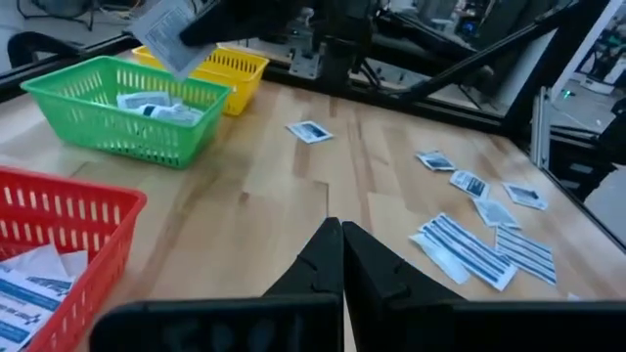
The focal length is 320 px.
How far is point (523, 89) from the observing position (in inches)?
22.38

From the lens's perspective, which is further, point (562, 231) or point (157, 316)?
point (562, 231)

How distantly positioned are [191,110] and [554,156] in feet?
2.225

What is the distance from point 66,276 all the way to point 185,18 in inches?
8.02

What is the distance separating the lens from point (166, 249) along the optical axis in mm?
234

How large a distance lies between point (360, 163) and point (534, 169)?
1.069 feet

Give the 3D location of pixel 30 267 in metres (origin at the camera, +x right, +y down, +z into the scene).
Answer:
(-0.170, 0.053, 0.188)

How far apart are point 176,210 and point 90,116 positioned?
0.116m

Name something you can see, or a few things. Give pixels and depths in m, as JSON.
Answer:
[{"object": "red bin", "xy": [49, 225], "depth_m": 0.200}]

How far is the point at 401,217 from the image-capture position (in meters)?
0.332

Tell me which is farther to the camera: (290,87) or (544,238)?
(290,87)

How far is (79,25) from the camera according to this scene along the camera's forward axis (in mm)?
3120

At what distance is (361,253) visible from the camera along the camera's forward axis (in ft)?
0.262

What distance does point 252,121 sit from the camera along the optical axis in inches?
16.91

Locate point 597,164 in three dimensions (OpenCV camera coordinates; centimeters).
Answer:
(56.7, -2.8, 63.1)

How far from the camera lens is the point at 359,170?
0.390 meters

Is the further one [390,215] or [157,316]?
[390,215]

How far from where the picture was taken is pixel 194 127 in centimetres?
28.3
